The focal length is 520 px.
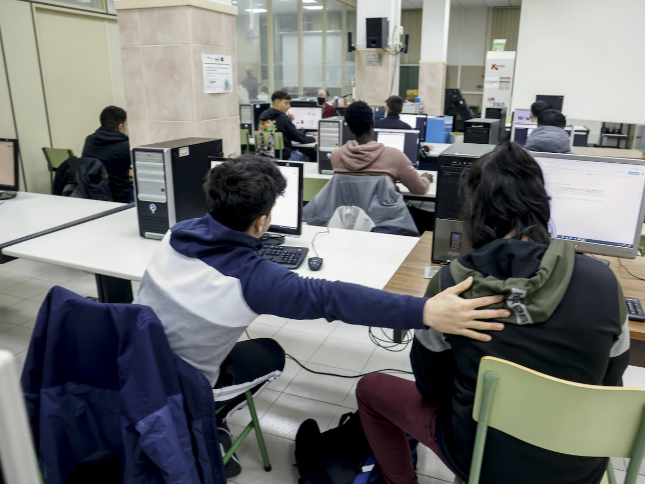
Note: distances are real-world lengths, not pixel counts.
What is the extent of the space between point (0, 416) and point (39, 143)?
4.84 meters

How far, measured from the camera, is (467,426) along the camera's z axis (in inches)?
48.5

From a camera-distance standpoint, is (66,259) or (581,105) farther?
(581,105)

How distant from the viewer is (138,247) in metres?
2.35

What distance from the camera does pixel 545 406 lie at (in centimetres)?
106

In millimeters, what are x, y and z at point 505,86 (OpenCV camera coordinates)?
(3353, -2835, 9371)

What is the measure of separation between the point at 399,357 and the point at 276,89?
7.62 m

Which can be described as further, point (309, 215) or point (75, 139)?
point (75, 139)

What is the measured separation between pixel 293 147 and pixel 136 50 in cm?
309

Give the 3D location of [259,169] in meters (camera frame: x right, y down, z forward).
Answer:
(-0.18, -0.21, 1.52)

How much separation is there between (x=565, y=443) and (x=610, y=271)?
0.38 meters

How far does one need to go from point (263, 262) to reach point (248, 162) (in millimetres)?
326

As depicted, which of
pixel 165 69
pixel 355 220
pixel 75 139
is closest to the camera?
pixel 355 220

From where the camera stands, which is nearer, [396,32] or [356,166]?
[356,166]

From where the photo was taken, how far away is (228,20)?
3.50 metres

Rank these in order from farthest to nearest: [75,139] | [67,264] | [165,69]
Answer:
[75,139], [165,69], [67,264]

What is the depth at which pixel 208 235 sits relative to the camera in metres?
1.35

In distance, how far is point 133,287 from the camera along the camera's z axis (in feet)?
11.6

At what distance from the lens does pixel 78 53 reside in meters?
4.87

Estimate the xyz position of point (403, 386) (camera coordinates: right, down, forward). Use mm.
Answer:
(245, 437, 1560)

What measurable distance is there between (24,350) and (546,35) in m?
9.09

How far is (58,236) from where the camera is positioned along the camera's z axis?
8.19ft

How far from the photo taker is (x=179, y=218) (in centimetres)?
240
